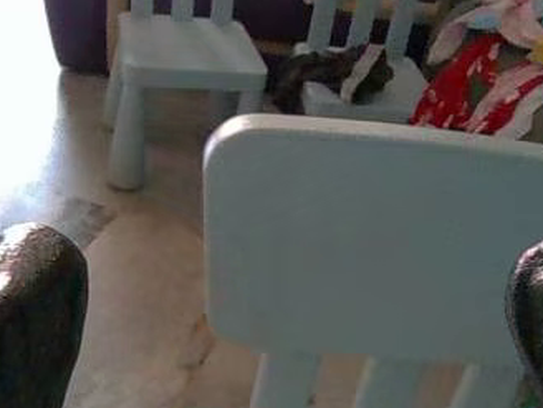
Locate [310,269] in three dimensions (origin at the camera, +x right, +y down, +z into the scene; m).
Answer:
(0.028, 0.048, 0.480)

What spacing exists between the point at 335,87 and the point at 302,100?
0.238 ft

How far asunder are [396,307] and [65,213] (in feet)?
3.107

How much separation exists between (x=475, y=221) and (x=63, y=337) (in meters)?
0.419

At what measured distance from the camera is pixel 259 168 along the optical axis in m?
0.439

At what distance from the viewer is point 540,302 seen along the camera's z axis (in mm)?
95

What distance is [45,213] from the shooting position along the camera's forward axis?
4.252ft

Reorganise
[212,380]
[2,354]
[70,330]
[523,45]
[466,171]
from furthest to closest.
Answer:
[523,45] > [212,380] > [466,171] > [70,330] > [2,354]

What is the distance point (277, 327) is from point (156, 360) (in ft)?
1.978

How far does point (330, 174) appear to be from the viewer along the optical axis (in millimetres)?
445

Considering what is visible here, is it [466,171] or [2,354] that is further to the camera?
[466,171]

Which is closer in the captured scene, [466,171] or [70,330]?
[70,330]

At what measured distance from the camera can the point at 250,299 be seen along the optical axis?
49.0cm

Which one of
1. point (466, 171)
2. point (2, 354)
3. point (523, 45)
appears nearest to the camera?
point (2, 354)

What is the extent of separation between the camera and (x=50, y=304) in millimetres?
86

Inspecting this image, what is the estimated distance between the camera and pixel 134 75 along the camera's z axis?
1.275 meters

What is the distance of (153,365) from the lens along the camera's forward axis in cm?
104.9

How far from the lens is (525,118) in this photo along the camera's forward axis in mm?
1147

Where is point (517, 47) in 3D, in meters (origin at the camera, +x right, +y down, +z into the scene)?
(0.460, -0.291, 1.262)

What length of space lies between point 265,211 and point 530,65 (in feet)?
2.993

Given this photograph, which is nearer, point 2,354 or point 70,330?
point 2,354

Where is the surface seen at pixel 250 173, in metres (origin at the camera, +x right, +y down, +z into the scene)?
(-0.013, -0.020, 0.439)

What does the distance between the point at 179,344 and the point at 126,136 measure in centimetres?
46.4
